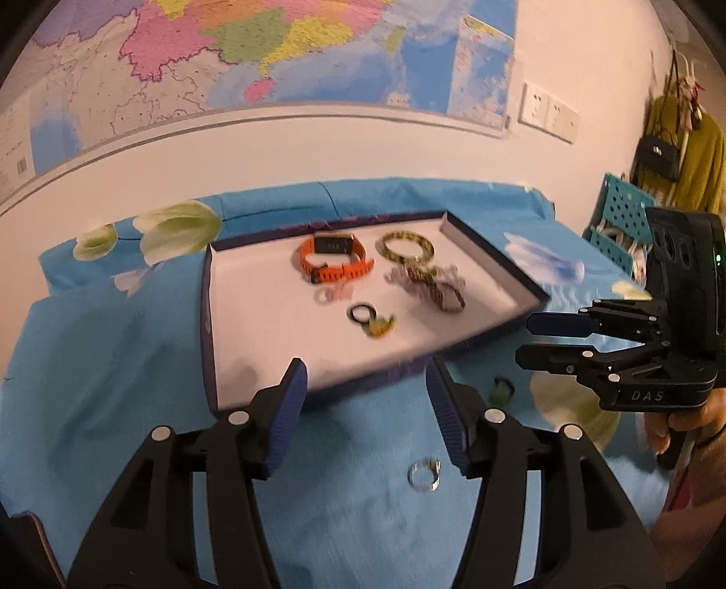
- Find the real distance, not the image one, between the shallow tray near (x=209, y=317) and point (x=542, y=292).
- 30.2 centimetres
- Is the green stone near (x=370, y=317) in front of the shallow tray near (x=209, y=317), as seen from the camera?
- nope
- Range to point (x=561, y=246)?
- 39.3 centimetres
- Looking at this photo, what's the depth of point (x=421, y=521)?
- 11.5 centimetres
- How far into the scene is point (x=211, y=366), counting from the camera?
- 15.5 centimetres
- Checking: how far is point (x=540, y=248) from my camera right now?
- 37.7 centimetres
